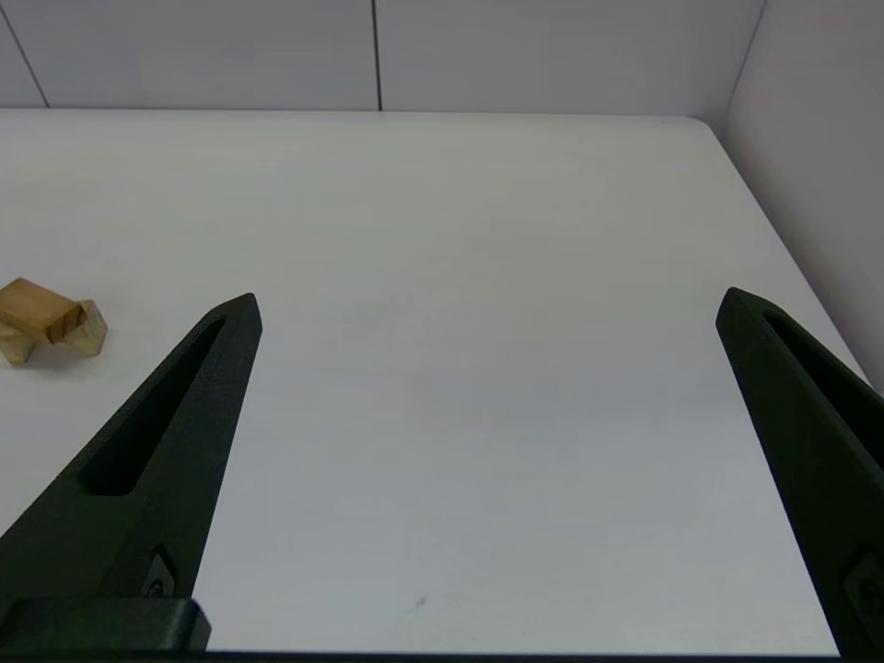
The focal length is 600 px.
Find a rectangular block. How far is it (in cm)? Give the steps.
Location: (23, 305)
Endpoints: (22, 332), (44, 288)
Size in pixels = √((44 − 22)² + (332 − 288)²) = 49 px
Actual size ≈ 3.2 cm
Depth = focal length × actual size / size in pixels = 600 × 3.2 / 49 = 39.2 cm
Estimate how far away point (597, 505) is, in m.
0.327
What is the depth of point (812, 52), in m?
0.504
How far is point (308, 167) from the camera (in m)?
0.596
